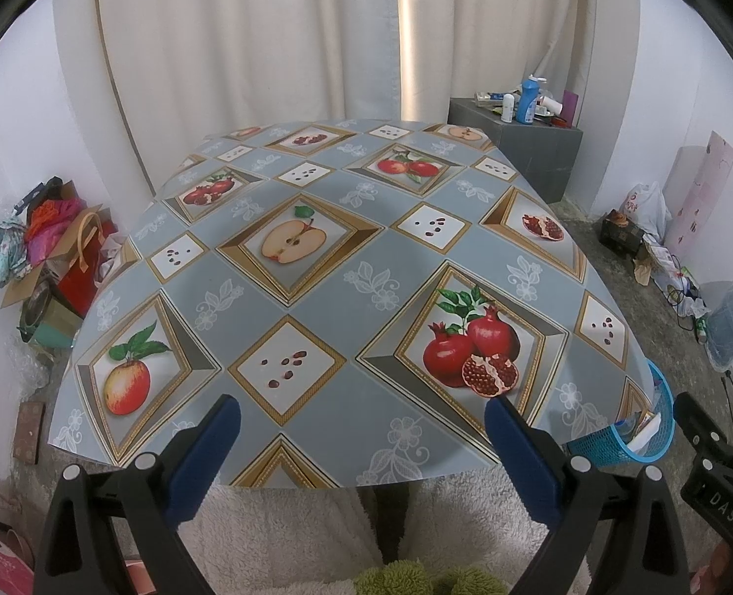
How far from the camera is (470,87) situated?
3.294ft

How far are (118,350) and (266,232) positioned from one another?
0.685 feet

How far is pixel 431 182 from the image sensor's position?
383 mm

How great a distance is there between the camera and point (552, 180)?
1.094 m

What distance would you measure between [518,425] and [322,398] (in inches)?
5.73

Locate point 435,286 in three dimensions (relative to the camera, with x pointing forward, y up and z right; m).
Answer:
(0.264, 0.010, 0.061)

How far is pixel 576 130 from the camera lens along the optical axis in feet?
2.989

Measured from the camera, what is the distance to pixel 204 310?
25.5 centimetres

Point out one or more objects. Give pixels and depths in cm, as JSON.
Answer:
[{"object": "table", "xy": [310, 300], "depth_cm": 25.8}]

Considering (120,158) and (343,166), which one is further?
(120,158)

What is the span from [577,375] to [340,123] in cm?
61.4

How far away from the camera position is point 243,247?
1.017ft

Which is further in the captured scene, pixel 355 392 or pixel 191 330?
pixel 191 330

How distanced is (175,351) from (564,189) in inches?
62.30

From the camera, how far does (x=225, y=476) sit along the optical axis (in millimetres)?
160

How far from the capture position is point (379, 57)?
0.874 meters

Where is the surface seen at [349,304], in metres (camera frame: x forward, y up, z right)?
(0.254, -0.006, -0.014)

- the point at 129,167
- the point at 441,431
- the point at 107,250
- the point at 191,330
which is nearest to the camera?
the point at 441,431
